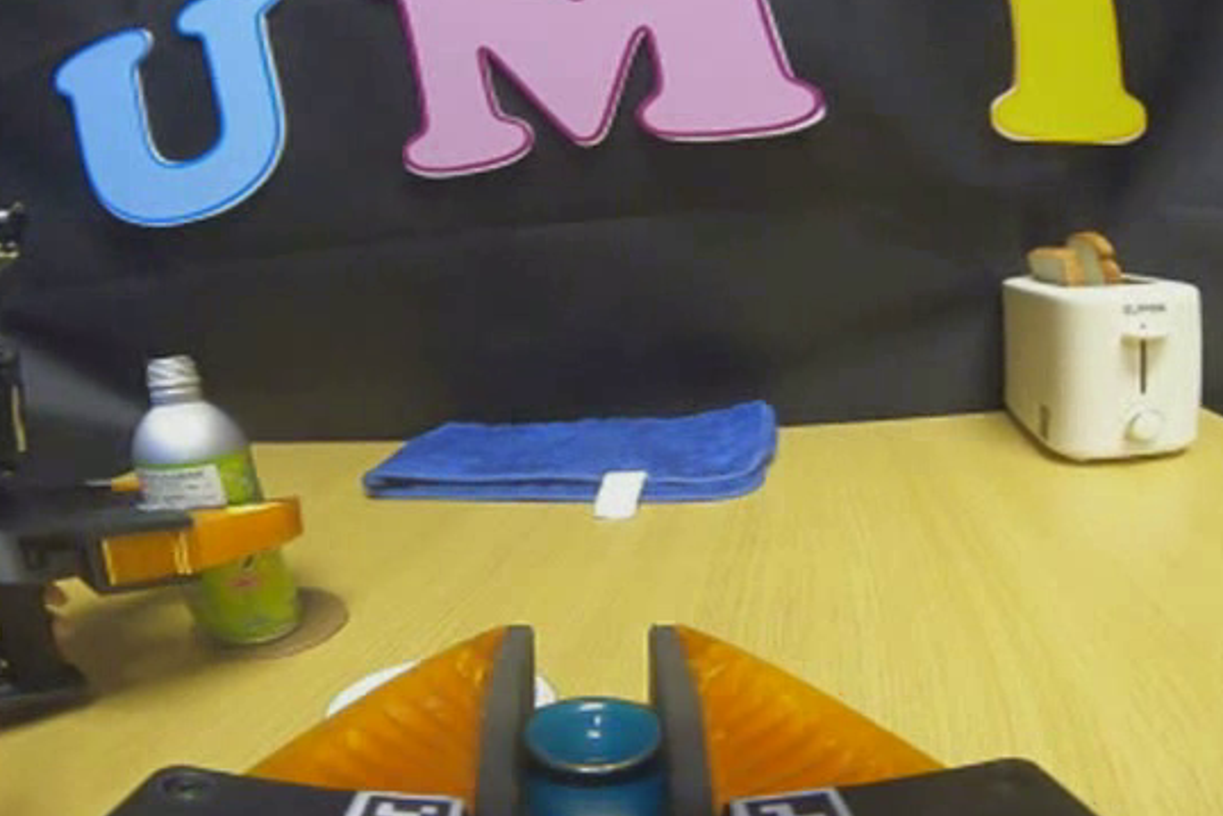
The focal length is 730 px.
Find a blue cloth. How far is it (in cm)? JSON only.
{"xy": [701, 455], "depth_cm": 60.3}
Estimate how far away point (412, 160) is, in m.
0.670
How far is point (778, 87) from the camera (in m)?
0.570
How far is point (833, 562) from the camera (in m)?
0.408
